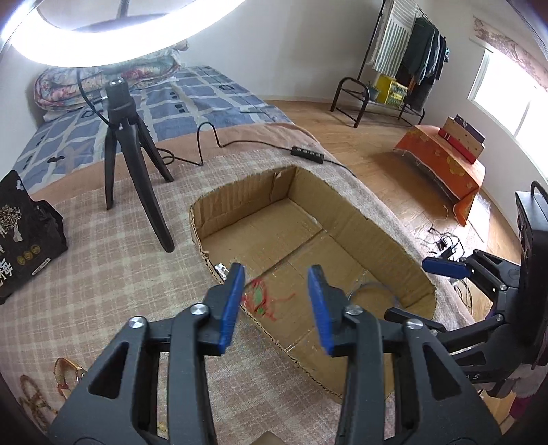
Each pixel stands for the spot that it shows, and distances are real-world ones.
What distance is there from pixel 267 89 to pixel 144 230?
1.66 m

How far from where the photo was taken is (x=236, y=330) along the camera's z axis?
187 millimetres

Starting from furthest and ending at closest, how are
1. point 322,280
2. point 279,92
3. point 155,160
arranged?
point 279,92, point 155,160, point 322,280

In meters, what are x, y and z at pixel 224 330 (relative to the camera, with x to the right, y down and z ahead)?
(-0.019, 0.043, 0.070)

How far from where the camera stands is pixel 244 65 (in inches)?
49.57

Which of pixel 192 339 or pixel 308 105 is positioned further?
pixel 308 105

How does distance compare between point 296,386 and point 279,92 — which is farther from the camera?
point 279,92

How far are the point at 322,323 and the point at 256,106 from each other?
2.238 ft

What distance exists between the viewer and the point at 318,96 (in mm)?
1789

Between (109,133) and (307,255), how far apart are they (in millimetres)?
276

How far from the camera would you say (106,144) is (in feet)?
0.57

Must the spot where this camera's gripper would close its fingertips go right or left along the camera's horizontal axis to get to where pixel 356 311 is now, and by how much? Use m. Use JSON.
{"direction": "right", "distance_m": 0.034}

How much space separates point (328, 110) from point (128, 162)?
1890 millimetres

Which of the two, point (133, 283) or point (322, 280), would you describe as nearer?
point (322, 280)

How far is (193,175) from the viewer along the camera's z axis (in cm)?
32.5

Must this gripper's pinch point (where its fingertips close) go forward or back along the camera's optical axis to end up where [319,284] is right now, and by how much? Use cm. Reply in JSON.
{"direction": "back", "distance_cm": 3.3}

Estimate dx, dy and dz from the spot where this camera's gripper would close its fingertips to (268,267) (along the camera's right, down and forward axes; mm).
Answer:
(-7, 24, 105)

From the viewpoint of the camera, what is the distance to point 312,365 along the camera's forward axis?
0.549 ft

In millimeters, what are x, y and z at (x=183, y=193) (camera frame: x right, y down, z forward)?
(-136, -33, 296)

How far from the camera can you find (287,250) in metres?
0.26

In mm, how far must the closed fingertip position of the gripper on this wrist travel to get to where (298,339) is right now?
108

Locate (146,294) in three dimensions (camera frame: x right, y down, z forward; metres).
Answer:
(-0.140, 0.086, 0.188)

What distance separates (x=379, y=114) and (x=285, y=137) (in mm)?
2382

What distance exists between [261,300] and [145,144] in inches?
9.04

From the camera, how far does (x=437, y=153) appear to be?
1097 mm

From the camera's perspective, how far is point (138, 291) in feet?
0.61

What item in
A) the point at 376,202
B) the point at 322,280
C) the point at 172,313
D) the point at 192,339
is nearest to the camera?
the point at 192,339
